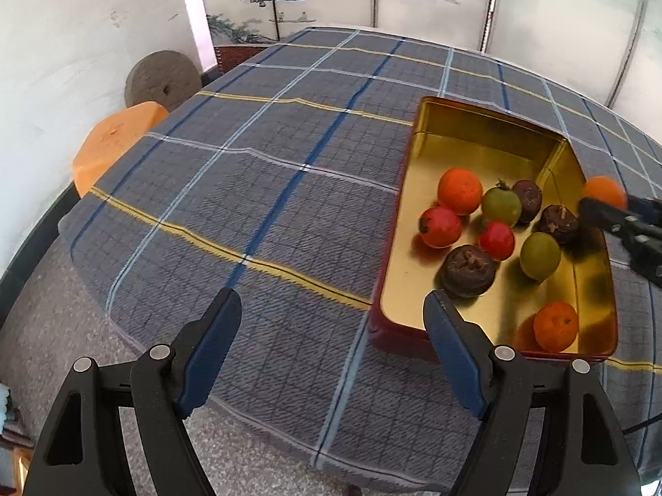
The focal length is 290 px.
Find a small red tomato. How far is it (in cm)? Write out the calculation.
Location: (439, 224)
Edges: (440, 206), (440, 248)
Size in pixels = 248 - 206 = 42 px
Real size: about 3.1 cm
Distance from the camera = focal length * real size / size in pixels = 290 * 3.1 / 42 = 21.4 cm
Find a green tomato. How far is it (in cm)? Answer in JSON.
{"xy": [500, 204], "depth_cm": 20.6}
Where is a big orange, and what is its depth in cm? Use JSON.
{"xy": [460, 189], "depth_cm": 21.5}
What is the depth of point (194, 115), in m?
0.358
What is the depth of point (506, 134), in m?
0.268
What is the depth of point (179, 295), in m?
0.199
